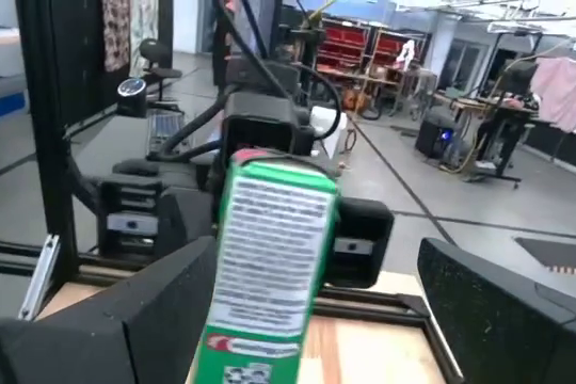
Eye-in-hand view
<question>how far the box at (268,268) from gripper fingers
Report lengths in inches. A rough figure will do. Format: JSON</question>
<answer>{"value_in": 1}</answer>
